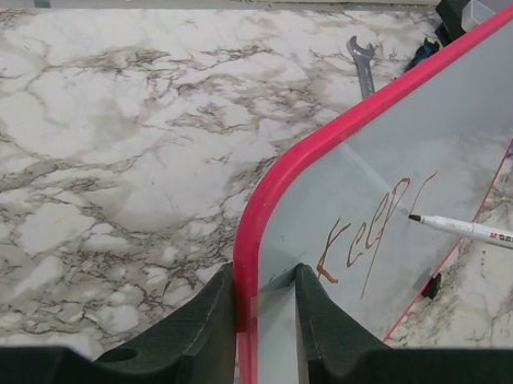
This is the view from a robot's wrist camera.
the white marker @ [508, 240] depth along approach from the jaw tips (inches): 2.6
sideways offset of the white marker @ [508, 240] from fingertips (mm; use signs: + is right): 132
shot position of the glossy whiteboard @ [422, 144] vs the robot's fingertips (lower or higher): higher
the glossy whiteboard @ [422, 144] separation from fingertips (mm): 100
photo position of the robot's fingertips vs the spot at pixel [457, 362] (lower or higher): higher
